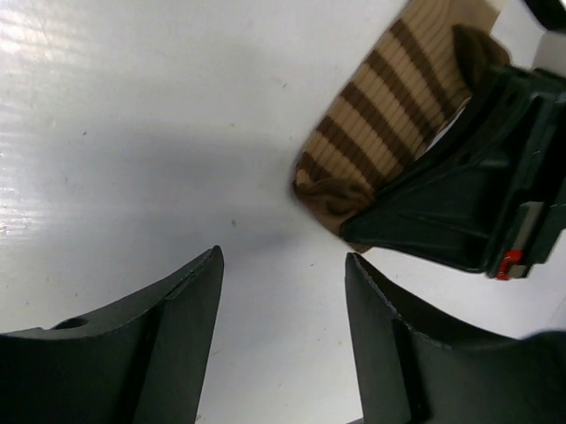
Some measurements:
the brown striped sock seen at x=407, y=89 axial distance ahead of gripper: 0.129 metres
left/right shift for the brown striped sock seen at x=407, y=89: 0.074 metres to the right
